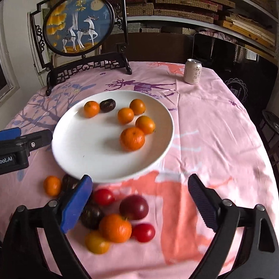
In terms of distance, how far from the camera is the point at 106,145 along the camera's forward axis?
25.7cm

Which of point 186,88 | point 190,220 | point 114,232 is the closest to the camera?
point 114,232

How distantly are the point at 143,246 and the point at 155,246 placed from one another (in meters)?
0.017

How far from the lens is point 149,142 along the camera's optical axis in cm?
25.6

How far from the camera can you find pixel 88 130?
11.16 inches

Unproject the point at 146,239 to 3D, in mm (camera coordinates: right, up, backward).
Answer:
(8, -131, -135)

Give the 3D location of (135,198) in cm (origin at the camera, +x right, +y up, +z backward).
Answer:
(-0.5, -7.8, -16.2)

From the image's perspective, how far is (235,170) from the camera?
0.204m

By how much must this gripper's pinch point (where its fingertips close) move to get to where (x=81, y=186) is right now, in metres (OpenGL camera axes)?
(-0.049, 0.000, 0.036)

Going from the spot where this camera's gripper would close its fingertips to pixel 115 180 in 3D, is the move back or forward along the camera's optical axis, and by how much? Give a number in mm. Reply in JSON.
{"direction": "forward", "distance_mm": 49}

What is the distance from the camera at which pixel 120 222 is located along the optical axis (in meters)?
0.138

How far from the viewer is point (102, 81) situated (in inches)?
18.35

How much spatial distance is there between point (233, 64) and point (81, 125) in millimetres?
2635

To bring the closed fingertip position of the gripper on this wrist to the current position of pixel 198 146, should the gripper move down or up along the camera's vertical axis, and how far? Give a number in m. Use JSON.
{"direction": "up", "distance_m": 0.022}

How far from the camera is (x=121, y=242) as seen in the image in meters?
0.130

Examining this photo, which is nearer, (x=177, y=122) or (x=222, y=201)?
(x=222, y=201)

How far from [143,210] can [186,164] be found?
0.117m

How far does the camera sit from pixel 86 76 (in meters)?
0.516

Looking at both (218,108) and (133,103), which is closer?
(133,103)

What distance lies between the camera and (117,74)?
0.502 m

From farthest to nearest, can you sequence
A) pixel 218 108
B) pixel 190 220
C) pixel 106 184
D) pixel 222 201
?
pixel 218 108 → pixel 106 184 → pixel 190 220 → pixel 222 201

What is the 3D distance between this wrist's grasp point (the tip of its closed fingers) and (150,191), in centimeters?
8.6

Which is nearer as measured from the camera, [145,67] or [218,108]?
[218,108]

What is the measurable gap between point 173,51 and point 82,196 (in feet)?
3.965

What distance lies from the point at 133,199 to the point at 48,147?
242mm

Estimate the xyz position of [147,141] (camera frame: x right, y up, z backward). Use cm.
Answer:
(1.5, -0.4, -25.8)

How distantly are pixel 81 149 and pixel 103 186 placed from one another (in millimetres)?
91
